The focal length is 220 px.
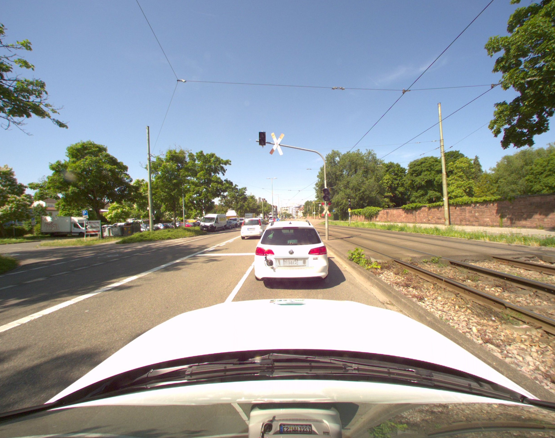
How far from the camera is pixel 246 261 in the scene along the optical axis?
769cm

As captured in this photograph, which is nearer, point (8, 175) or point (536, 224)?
point (536, 224)

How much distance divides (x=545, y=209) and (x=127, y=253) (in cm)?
2284

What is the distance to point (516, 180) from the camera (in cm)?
5594

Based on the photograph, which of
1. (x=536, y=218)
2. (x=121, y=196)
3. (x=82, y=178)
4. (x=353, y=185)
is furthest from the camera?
(x=353, y=185)

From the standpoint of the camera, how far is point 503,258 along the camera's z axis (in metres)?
6.29

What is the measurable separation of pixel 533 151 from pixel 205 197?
84.1m

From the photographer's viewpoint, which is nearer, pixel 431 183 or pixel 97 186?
pixel 97 186

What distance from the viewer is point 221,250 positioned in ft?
34.5

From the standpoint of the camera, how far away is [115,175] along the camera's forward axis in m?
21.6

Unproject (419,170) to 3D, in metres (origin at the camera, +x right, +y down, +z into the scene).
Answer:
(49.03, -16.57, 73.70)

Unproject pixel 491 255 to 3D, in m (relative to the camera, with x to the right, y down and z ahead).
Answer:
(6.72, 1.15, 6.67)

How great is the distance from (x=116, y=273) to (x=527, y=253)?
41.5 feet

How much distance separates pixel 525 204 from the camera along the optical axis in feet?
42.2

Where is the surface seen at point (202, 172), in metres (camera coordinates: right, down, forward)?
(-10.71, -6.55, 31.65)

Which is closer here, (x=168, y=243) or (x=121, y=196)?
(x=168, y=243)

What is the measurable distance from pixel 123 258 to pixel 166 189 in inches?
541

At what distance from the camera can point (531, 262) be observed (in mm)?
6191

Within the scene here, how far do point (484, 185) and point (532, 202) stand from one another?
6456cm

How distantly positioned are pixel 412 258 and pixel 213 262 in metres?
6.64

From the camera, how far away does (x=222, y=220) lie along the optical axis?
108 ft

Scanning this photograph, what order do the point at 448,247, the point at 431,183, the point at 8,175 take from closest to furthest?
the point at 448,247 < the point at 8,175 < the point at 431,183

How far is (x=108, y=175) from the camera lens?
21626mm
